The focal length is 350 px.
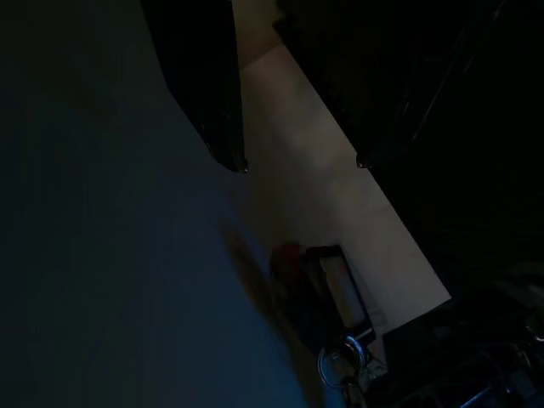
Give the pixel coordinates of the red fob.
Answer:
(289, 258)

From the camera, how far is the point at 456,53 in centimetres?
6.6

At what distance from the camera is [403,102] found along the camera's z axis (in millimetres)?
77
